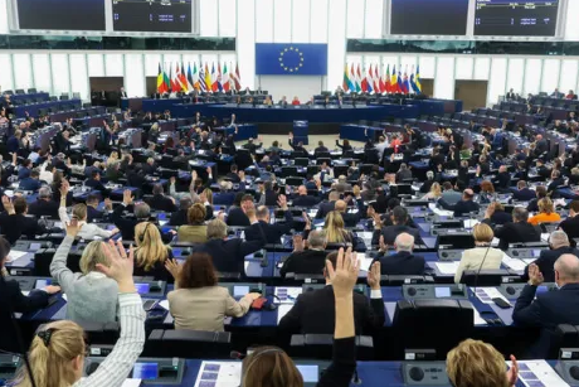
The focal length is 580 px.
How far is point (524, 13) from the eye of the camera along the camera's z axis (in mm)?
26999

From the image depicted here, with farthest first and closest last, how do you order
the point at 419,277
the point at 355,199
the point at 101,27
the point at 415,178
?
the point at 101,27 → the point at 415,178 → the point at 355,199 → the point at 419,277

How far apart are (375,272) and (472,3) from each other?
2676 cm

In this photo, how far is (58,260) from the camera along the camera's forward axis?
13.6 feet

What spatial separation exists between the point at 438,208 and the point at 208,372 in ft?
24.5

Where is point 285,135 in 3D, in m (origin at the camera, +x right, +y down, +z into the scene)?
(-0.19, -2.52, 25.21)

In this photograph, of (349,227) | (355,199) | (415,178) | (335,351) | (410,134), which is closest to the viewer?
(335,351)

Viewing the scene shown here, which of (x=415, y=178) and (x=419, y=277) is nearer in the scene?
(x=419, y=277)

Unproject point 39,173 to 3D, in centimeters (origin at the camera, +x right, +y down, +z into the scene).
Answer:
(-537, -43, 1256)

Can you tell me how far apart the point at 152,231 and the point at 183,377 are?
250cm

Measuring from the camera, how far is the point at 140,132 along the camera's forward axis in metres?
20.3

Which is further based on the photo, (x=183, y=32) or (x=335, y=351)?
(x=183, y=32)

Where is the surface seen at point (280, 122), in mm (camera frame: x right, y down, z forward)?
(-407, -3053, 25093)

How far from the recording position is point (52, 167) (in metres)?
12.8

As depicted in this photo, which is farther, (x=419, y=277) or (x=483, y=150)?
(x=483, y=150)

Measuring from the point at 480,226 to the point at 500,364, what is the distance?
3819 millimetres

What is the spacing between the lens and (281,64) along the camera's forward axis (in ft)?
101

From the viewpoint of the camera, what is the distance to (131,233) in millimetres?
8326

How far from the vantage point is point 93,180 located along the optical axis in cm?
1169

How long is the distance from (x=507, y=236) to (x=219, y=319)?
4530 mm

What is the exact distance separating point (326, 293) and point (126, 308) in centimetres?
207

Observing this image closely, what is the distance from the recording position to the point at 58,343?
88.0 inches

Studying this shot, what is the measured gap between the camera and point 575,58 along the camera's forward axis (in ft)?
89.4
